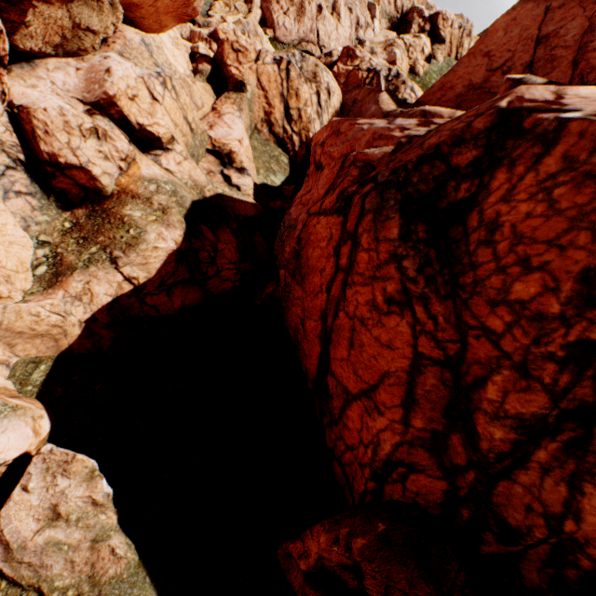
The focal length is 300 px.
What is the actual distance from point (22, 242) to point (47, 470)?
8.95 m

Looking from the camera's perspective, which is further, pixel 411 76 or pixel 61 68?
pixel 411 76

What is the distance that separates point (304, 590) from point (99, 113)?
19.1 m

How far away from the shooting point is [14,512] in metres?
7.14

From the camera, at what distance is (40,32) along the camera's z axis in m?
12.6

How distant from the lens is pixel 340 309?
10.0 m

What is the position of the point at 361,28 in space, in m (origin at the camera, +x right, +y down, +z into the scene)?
(9.26, -39.13, 43.25)

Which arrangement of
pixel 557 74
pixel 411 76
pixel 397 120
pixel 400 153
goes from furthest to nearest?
pixel 411 76 → pixel 557 74 → pixel 397 120 → pixel 400 153

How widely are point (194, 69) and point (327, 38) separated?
2168 cm

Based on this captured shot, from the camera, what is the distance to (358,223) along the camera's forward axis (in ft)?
30.1

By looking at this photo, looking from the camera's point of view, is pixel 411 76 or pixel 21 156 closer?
pixel 21 156

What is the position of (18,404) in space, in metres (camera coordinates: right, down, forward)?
(-8.03, 3.06, 8.55)

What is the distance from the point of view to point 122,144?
13.8m

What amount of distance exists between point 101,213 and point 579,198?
16.5 metres

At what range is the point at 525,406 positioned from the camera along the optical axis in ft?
20.3

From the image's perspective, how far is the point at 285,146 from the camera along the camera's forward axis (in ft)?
88.6

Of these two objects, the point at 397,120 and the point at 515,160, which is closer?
the point at 515,160

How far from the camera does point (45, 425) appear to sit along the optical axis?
8914 mm

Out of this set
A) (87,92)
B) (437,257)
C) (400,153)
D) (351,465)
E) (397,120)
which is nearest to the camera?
(437,257)

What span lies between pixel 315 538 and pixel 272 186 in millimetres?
21934

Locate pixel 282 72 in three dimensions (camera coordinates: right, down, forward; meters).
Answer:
(-1.34, -19.75, 26.06)

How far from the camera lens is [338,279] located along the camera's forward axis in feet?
33.8

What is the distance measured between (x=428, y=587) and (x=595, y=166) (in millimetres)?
9474
